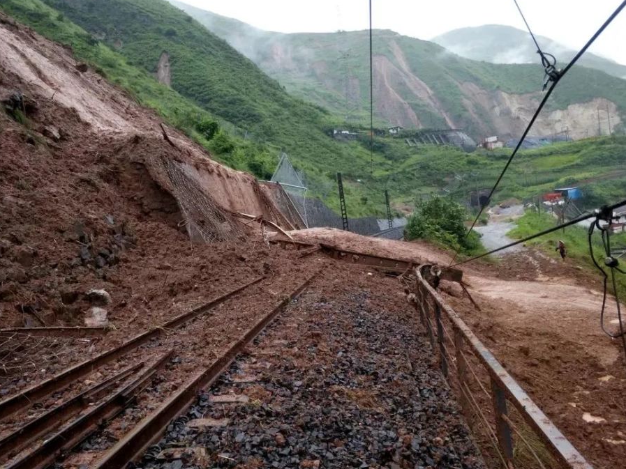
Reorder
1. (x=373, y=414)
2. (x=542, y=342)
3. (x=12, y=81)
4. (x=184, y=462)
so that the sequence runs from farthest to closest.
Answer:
(x=12, y=81), (x=542, y=342), (x=373, y=414), (x=184, y=462)

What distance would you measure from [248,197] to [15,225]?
14.9m

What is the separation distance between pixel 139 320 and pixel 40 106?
919 cm

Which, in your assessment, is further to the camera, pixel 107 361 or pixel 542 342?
pixel 542 342

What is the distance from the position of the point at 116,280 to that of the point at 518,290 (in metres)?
14.3

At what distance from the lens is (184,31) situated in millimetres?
66961

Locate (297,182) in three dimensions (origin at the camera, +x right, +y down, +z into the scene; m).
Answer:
(-1.14, -3.85, 31.47)

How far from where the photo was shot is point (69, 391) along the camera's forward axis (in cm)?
430

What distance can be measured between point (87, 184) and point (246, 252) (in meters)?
4.25

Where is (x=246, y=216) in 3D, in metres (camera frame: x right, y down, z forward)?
(-2.62, -0.71, 16.63)

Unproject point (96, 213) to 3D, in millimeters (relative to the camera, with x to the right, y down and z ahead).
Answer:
(-4815, -464, 9409)

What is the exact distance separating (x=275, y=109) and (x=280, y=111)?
0.88m

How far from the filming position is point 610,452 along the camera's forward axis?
5.50 metres

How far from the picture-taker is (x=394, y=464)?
3436 millimetres

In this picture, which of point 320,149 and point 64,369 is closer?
point 64,369

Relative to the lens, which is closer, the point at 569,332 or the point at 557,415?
the point at 557,415

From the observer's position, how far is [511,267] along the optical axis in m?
23.5

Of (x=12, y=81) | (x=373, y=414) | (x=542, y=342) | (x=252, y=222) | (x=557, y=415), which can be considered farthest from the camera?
(x=252, y=222)

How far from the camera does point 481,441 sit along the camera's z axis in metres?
4.18

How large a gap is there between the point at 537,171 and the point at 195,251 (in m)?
62.7

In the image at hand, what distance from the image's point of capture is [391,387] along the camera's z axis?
5033 millimetres

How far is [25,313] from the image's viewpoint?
5894 millimetres

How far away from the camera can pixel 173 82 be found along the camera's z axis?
180ft
